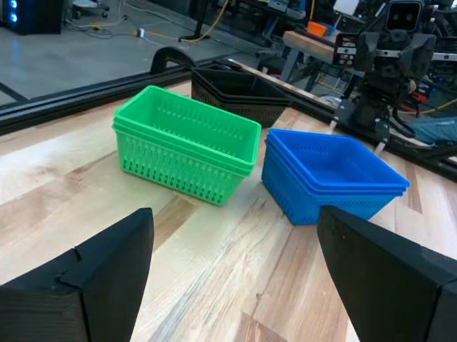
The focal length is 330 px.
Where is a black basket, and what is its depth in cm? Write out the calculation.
Pixel: (259, 105)
Edges: (192, 73), (282, 110)
Size in pixels = sqrt((282 - 192)**2 + (110 - 73)**2) = 97 px
Real size ~ 16.8 cm
Depth = focal length * real size / size in pixels = 330 * 16.8 / 97 = 57.2 cm
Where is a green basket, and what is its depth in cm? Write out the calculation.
Pixel: (188, 143)
Edges: (114, 119), (251, 169)
Size in pixels = sqrt((251 - 114)**2 + (169 - 119)**2) = 146 px
Real size ~ 14.8 cm
Depth = focal length * real size / size in pixels = 330 * 14.8 / 146 = 33.5 cm
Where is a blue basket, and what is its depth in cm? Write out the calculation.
Pixel: (299, 201)
Edges: (262, 178), (371, 216)
Size in pixels = sqrt((371 - 262)**2 + (216 - 178)**2) = 115 px
Real size ~ 13.7 cm
Depth = focal length * real size / size in pixels = 330 * 13.7 / 115 = 39.3 cm
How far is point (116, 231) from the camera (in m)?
0.085
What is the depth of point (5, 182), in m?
0.306
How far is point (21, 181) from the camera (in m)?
0.314
